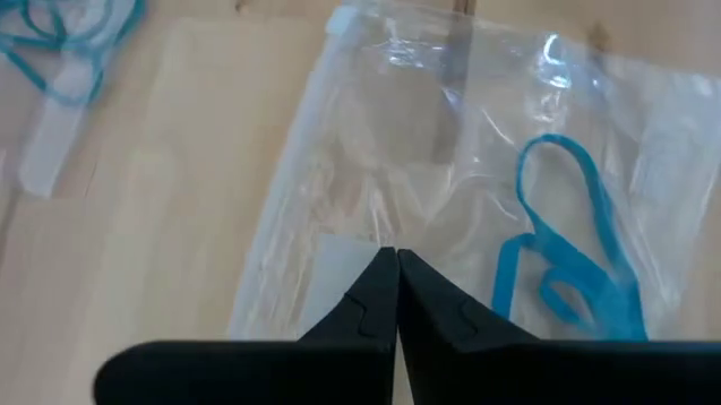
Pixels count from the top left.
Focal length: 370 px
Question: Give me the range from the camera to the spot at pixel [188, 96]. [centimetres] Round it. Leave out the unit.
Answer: 16

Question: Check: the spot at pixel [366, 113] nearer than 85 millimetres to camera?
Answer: Nope.

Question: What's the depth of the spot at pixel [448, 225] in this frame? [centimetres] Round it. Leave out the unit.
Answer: 14

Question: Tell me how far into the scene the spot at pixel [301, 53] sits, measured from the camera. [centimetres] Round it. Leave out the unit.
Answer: 16

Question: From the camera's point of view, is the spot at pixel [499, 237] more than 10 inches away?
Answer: Nope.

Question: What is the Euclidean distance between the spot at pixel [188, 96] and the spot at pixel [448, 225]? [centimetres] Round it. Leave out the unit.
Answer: 12

